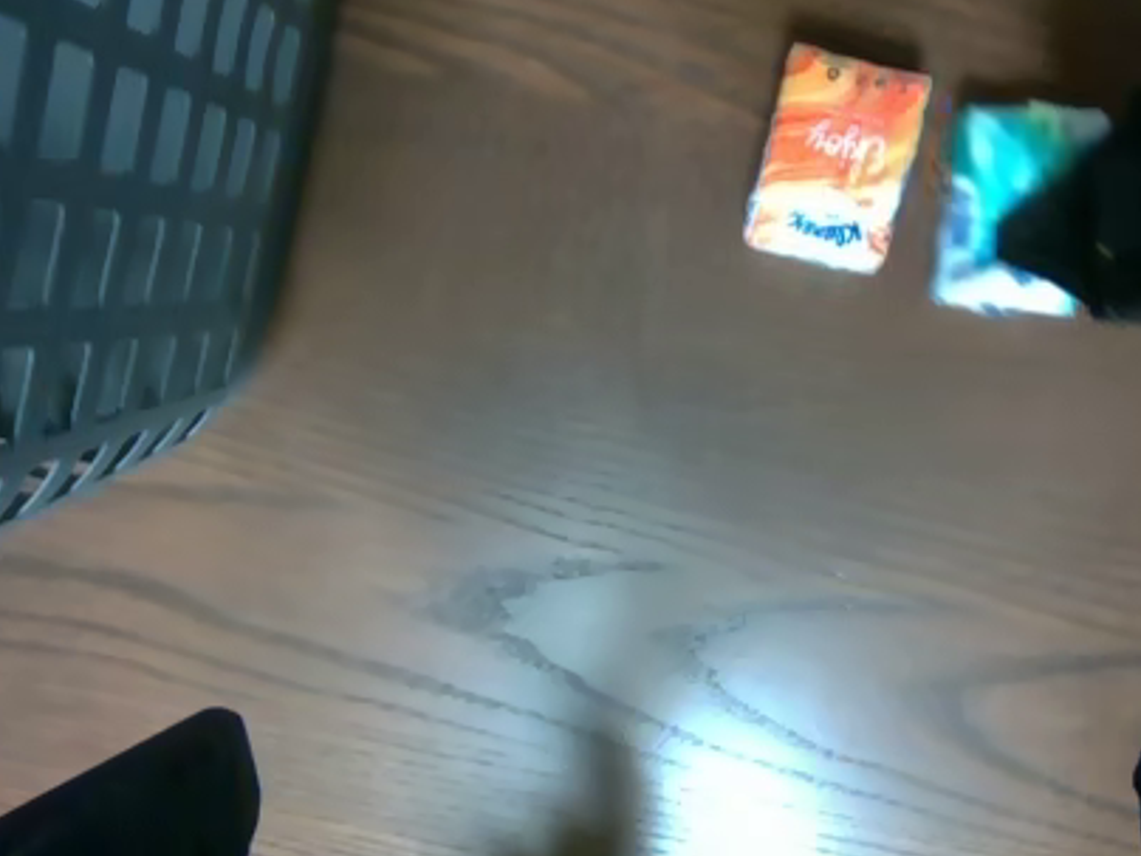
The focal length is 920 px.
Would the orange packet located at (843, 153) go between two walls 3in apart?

Yes

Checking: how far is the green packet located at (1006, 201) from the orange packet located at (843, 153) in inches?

2.5

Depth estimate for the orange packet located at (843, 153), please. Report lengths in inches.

13.2

